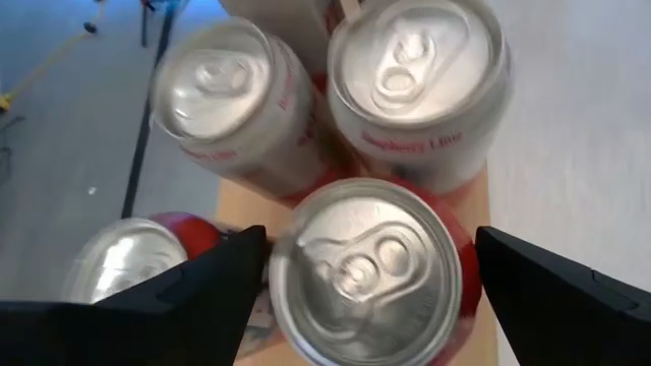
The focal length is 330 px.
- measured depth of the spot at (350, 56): 114 millimeters
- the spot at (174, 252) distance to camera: 113 millimeters
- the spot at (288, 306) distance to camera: 95 millimeters
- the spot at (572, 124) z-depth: 330 millimeters
